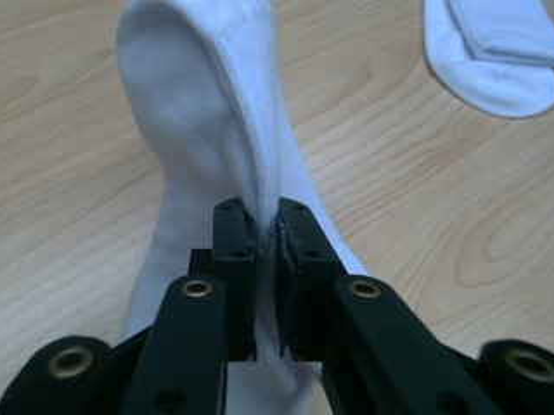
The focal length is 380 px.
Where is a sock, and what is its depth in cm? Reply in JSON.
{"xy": [513, 90], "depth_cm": 22.9}
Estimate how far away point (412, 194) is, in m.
0.19
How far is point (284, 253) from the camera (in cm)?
8.6
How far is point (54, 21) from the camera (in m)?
0.25
